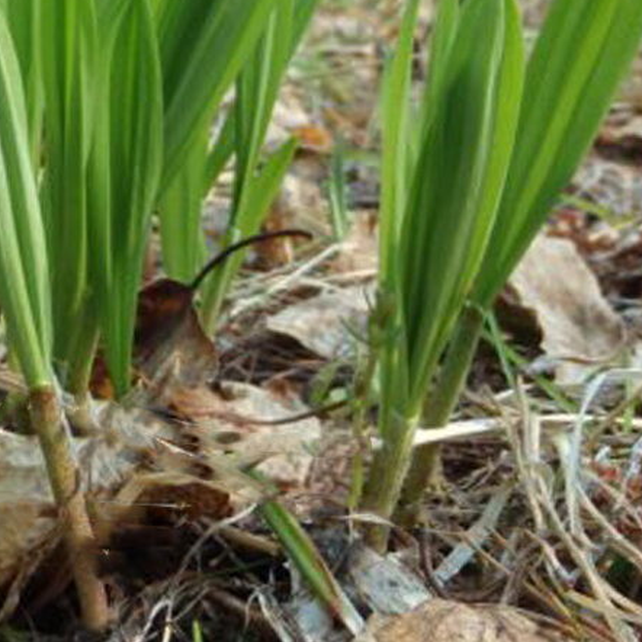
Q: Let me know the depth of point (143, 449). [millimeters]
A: 543 millimeters from the camera.
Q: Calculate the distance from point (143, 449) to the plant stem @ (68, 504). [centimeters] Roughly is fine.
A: About 4 centimeters.
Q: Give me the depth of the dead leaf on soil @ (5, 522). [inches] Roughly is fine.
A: 21 inches.
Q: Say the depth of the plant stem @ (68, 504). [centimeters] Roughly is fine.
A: Around 51 centimeters.
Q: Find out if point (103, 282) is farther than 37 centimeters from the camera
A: Yes
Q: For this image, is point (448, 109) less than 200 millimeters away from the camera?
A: No
